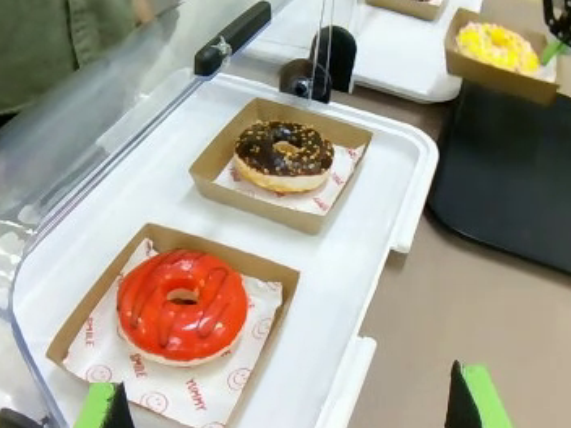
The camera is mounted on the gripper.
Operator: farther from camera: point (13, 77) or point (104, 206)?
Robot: Point (13, 77).
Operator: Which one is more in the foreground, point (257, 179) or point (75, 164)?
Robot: Point (75, 164).
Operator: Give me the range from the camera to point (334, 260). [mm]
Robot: 483 mm.
